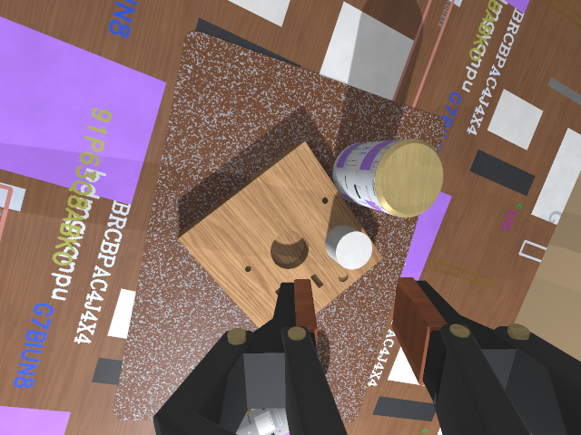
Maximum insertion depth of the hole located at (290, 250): 19 mm
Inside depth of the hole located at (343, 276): 3 mm
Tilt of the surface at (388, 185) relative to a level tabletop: 0 degrees
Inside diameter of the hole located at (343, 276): 13 mm
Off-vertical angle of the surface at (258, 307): 90 degrees
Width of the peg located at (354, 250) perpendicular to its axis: 43 mm
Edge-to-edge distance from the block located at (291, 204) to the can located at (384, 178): 5 mm
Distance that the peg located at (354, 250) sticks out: 34 mm
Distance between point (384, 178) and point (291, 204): 110 mm
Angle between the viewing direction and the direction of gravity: 18 degrees
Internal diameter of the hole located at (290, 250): 45 mm
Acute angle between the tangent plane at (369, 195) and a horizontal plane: 90 degrees
